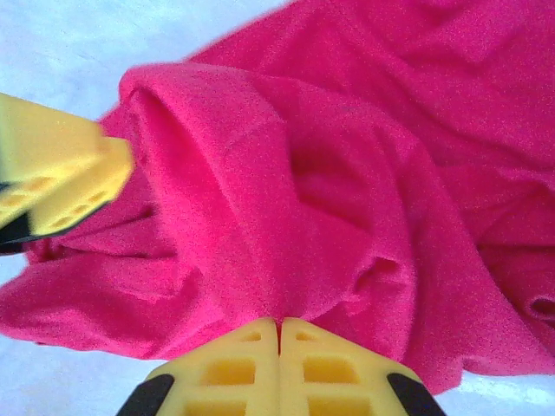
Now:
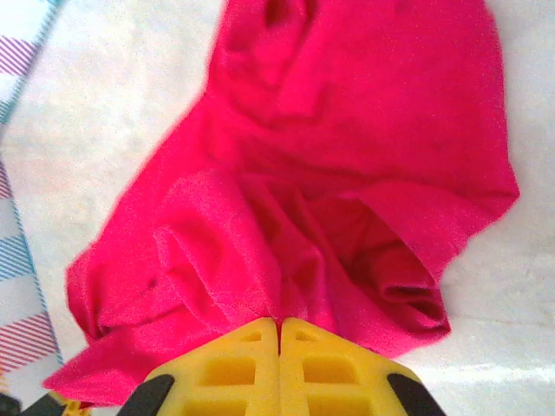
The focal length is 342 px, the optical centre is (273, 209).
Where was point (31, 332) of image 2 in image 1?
out of view
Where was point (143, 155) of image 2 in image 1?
[184, 48]
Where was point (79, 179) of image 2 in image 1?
[67, 53]
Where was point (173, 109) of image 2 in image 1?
[256, 1]
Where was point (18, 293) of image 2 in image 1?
out of view
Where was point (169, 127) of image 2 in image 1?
[240, 23]
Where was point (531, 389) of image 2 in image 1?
out of view
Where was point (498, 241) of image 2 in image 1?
out of view
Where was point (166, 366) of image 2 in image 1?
on the gripper
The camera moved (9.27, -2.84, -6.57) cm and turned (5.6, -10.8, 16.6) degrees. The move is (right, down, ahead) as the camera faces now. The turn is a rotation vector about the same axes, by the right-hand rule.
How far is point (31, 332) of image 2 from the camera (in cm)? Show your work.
Match in image 1: out of view, so can't triangulate
Estimated depth ≈ 69.0 cm
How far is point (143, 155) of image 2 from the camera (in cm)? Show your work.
Match in image 1: (184, 48)
Lens distortion: small
Without the rotation = (184, 48) rotated by (-5.6, 10.8, -16.6) degrees = (217, 113)
Disparity in x = 217 - 143 = 74 px
Pixels from centre = 217 - 273 = -56 px
Depth = (focal length · move right - pixels from centre · move ahead) / disparity = (342 · 9.27 - (-56) · (-6.57)) / 74 = (3170.34 - 367.92) / 74 = 2802.42 / 74 = 37.9 cm
